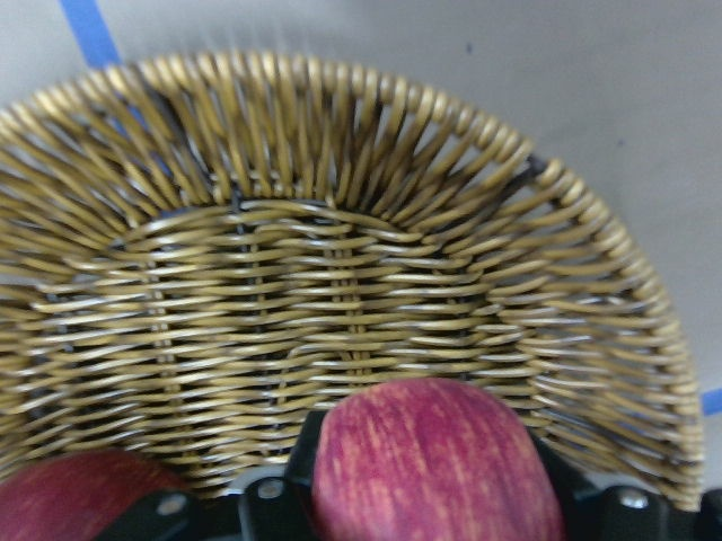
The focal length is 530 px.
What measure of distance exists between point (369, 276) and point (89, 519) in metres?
0.106

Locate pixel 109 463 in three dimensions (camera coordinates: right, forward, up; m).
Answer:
(-0.082, 0.165, -0.061)

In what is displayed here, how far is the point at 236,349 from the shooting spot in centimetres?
17.9

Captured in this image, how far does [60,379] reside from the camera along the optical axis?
7.10 inches

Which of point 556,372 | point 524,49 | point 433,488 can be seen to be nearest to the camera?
point 433,488

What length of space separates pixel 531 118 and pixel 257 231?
0.093 m

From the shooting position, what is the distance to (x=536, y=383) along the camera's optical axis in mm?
182

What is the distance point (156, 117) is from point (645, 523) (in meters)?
0.136

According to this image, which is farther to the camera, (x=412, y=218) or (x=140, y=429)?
(x=140, y=429)

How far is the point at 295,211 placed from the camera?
0.553 ft

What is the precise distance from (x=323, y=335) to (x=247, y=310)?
0.027 metres

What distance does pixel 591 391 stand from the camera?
170mm

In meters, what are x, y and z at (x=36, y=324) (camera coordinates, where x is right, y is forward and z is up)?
(-0.110, 0.173, -0.018)

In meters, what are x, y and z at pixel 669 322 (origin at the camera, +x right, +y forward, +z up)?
(0.079, 0.139, -0.014)

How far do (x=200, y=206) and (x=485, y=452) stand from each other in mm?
113

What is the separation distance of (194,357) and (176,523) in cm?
8.8

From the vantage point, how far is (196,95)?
0.402ft

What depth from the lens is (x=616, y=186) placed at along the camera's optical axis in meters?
0.170

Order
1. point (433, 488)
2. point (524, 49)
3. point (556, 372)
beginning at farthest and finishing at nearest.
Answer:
point (556, 372) → point (524, 49) → point (433, 488)

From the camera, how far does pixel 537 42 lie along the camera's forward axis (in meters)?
0.155

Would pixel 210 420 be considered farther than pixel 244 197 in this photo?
Yes

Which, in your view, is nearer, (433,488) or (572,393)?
(433,488)

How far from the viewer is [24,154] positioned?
13.6 cm
